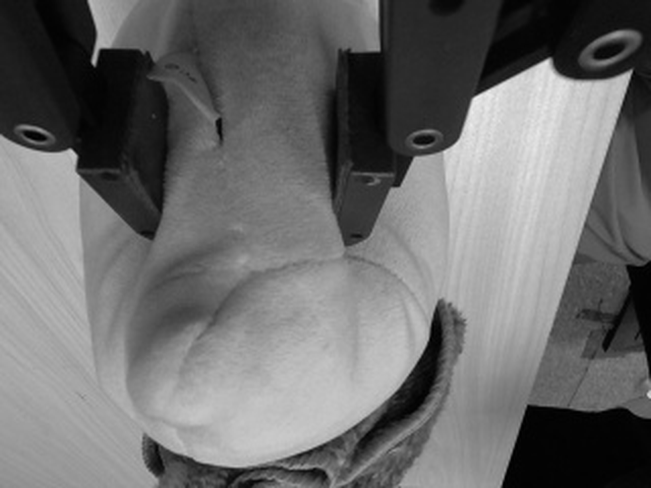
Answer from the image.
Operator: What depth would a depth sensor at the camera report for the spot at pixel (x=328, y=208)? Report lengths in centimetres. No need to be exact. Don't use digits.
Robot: Eight centimetres
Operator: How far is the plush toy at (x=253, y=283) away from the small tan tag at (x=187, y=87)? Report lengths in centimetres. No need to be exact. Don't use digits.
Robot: Four centimetres
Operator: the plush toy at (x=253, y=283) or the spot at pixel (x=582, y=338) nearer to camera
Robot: The plush toy at (x=253, y=283)
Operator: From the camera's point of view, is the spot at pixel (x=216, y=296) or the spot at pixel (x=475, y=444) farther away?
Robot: The spot at pixel (x=475, y=444)
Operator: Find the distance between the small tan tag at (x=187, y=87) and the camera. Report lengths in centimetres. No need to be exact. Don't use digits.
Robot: Eight centimetres
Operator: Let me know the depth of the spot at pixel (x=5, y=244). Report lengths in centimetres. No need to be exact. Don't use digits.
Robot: Twenty-four centimetres
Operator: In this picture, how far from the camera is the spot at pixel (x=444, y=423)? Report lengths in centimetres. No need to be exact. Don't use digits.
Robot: Thirty-five centimetres
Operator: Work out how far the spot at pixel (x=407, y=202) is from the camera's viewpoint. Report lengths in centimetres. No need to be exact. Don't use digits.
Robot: Eleven centimetres
